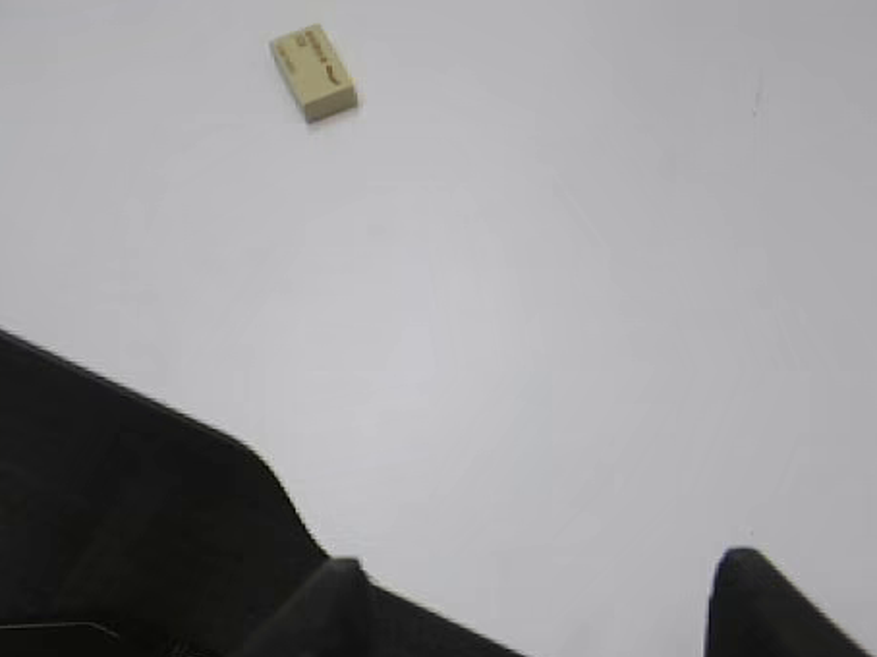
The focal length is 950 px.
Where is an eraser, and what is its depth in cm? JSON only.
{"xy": [313, 72], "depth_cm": 35.4}
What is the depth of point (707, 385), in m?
0.33
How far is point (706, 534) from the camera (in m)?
0.32
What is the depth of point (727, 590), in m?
0.11
